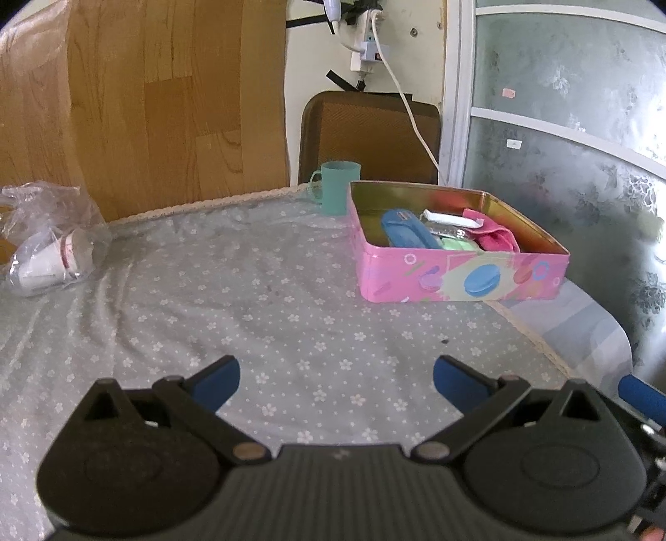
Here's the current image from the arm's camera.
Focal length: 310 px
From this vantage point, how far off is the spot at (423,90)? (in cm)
Maybe 61.1 cm.

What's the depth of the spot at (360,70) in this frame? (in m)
Estimated at 0.505 m.

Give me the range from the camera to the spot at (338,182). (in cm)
56.8 cm.

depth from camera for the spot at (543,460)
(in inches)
About 1.8 in from the camera.

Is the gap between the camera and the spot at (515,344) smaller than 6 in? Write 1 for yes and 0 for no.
0

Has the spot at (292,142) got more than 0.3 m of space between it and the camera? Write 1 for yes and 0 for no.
1

